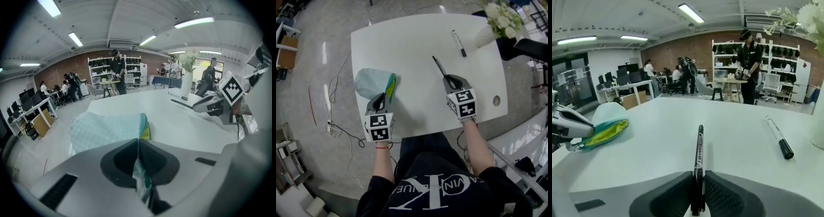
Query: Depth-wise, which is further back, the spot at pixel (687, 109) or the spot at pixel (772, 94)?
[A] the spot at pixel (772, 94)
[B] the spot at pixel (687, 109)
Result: A
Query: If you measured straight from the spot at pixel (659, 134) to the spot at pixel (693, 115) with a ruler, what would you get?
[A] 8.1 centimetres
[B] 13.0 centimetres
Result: B
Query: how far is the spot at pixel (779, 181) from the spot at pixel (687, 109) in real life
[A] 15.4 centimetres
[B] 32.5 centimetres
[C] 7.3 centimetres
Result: B
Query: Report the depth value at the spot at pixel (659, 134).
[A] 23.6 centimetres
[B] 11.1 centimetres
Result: A
